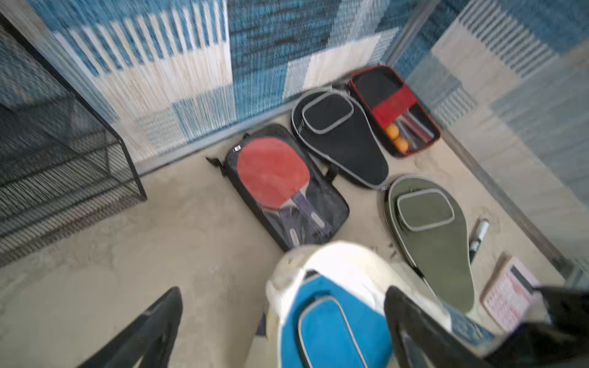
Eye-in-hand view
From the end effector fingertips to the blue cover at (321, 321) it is 280 mm.
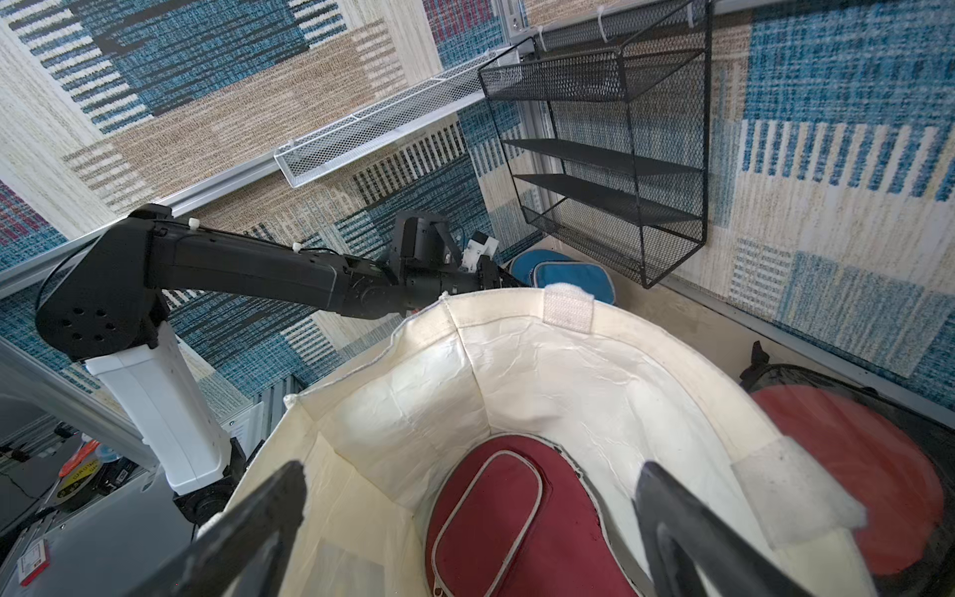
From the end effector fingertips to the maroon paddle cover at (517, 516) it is 291 mm.
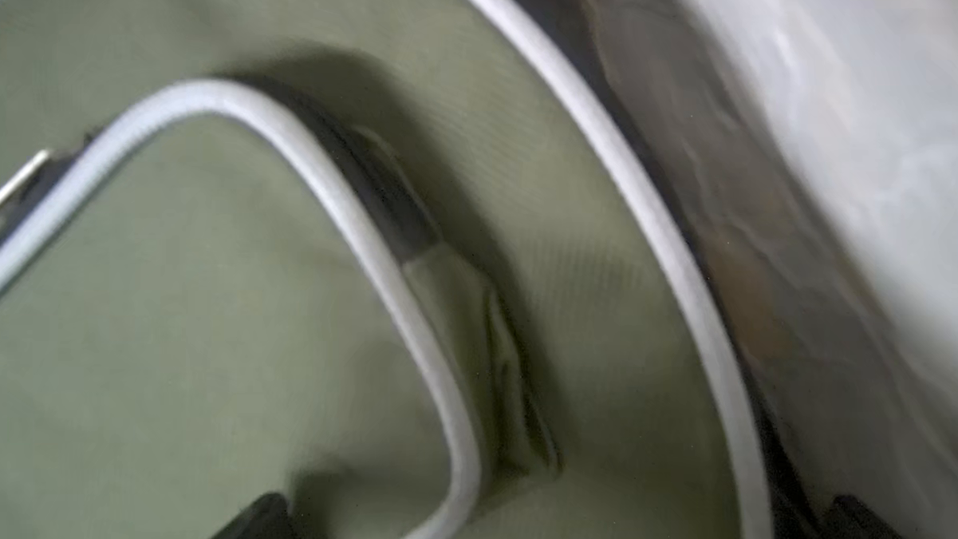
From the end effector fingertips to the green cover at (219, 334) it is 71 mm.
